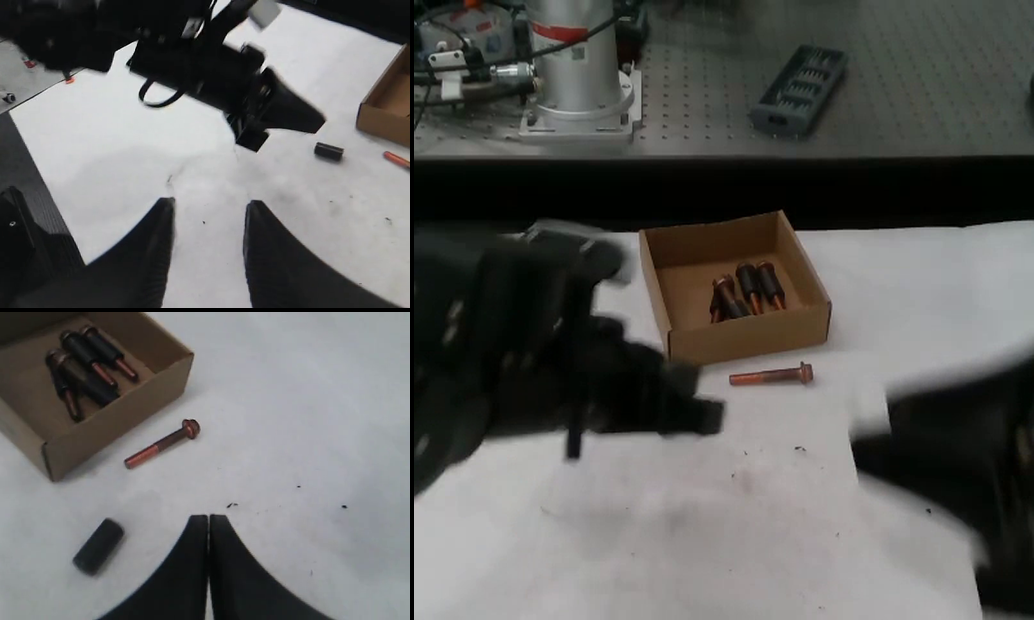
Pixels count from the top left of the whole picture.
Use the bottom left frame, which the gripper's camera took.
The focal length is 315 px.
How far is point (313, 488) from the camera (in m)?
0.301
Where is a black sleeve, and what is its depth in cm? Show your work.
Position in the image: (98, 546)
Endpoints: (88, 538), (110, 556)
Apparent size = √((110 − 88)² + (556 − 538)²) = 28 px
Physical size ≈ 2.0 cm
Distance = focal length × physical size ÷ apparent size = 315 × 2.0 ÷ 28 = 22.5 cm
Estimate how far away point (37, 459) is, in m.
0.238
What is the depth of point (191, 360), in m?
0.293
